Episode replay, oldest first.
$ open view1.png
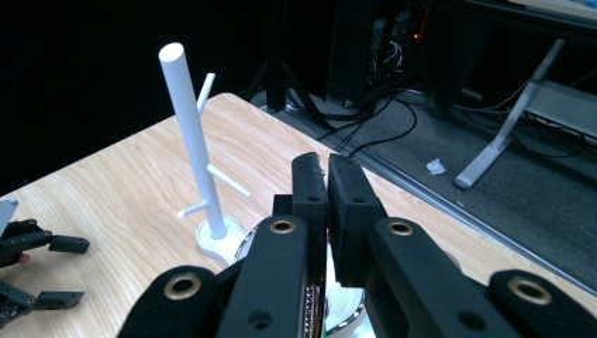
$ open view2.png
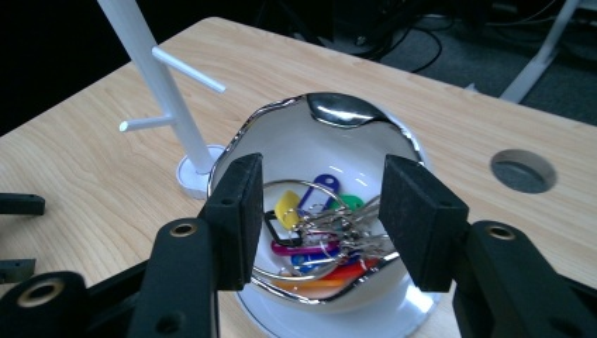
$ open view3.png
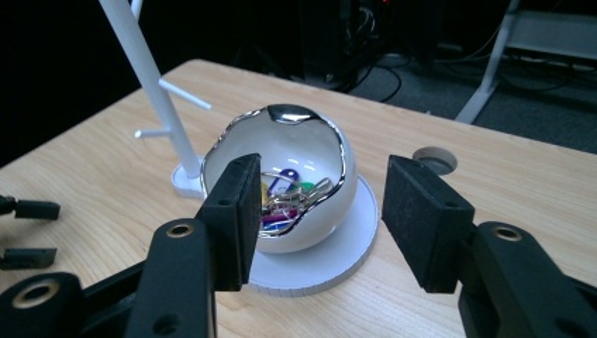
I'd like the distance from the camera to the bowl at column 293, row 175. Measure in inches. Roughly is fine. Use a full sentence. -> The range from the camera to the bowl at column 293, row 175 is 13 inches.
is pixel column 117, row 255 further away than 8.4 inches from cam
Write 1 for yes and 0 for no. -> 1
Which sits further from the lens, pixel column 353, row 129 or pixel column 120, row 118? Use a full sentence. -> When pixel column 120, row 118 and pixel column 353, row 129 are compared by camera distance, the farther is pixel column 120, row 118.
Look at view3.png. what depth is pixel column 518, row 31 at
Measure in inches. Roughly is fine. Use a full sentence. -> The camera is separated from pixel column 518, row 31 by 51 inches.
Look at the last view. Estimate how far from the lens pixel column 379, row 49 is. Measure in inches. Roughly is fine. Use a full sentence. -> Relative to the camera, pixel column 379, row 49 sits at a depth of 74 inches.
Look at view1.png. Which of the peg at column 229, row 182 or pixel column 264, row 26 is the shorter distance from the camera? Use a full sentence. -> Between pixel column 264, row 26 and the peg at column 229, row 182, the nearer to the camera turns out to be the peg at column 229, row 182.
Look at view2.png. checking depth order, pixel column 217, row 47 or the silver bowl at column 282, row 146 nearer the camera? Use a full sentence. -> Comparing how far pixel column 217, row 47 and the silver bowl at column 282, row 146 are from the camera, the nearer is the silver bowl at column 282, row 146.
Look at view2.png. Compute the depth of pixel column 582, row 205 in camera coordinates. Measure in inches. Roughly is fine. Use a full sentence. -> The image puts pixel column 582, row 205 at a depth of 9 inches.
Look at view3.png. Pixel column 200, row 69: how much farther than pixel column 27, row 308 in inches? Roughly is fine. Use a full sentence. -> The extra depth of pixel column 200, row 69 over pixel column 27, row 308 is 23 inches.
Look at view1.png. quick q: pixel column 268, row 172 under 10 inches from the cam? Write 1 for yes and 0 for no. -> 0
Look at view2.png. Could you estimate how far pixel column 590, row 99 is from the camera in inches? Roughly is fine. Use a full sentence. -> Along the camera's viewing axis, pixel column 590, row 99 is 46 inches out.
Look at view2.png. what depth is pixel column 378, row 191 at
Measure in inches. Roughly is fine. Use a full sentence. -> Judging by eye, pixel column 378, row 191 is 9 inches from the camera.
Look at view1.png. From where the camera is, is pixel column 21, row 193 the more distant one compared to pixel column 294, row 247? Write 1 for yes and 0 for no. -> 1
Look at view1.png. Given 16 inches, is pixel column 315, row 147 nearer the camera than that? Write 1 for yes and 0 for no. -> 0
